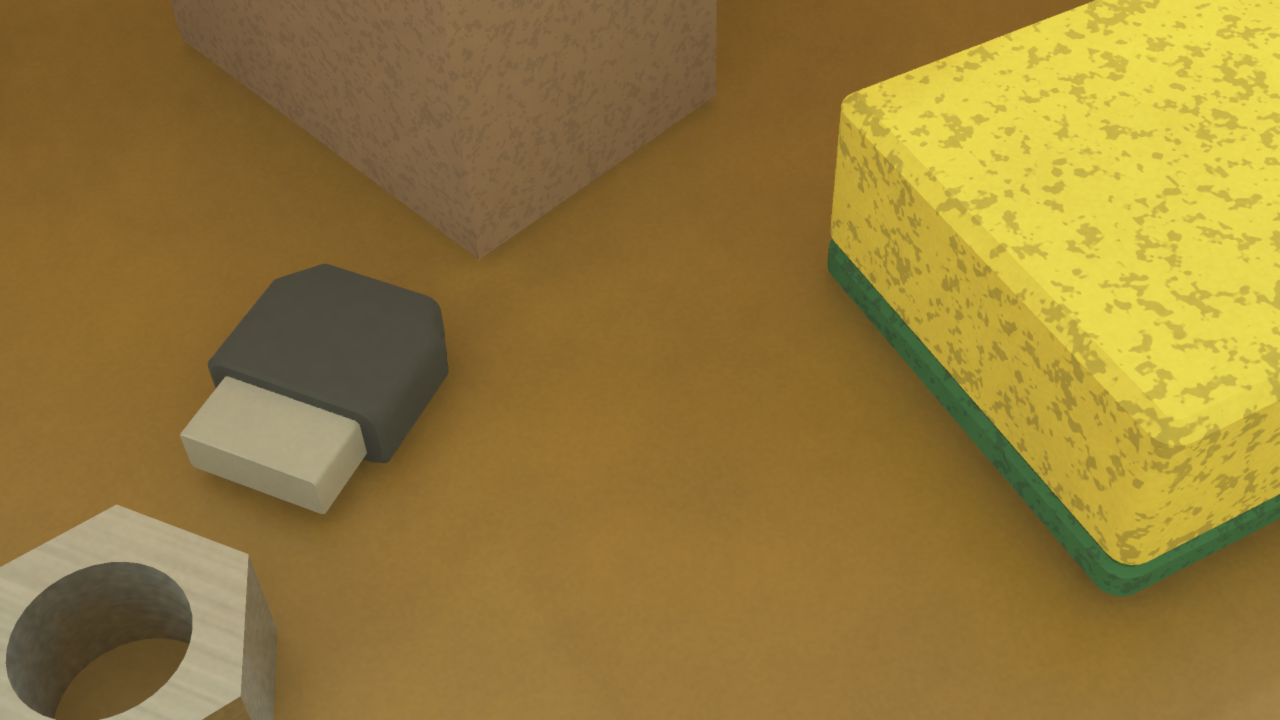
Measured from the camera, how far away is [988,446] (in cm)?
20.9

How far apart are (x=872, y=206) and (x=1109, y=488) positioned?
1.99 inches

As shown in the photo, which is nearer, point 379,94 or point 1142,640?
point 1142,640

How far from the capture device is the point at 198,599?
0.181 m

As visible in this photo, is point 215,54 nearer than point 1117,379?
No

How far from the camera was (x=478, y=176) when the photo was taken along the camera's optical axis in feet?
0.744

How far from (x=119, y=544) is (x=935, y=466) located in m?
0.103

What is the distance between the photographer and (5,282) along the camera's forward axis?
238mm

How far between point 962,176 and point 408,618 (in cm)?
8.8

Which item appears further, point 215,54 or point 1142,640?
point 215,54

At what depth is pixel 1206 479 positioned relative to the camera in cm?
18.3

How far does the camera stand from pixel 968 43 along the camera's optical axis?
0.269 m

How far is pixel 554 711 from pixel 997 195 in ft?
0.271

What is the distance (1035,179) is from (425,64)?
0.268 ft

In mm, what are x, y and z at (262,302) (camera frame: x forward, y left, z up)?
(219, 52, 8)

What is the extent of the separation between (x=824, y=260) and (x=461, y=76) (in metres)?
0.061

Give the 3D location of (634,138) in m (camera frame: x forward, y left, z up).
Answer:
(0.250, 0.001, 0.035)

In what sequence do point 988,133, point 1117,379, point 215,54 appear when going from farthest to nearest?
point 215,54 → point 988,133 → point 1117,379

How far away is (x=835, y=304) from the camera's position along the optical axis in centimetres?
23.1

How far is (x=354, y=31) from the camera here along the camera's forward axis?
0.225 meters

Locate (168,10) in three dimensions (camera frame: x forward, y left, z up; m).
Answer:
(0.281, 0.083, 0.062)

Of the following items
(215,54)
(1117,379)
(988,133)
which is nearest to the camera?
(1117,379)

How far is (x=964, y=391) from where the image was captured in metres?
0.212
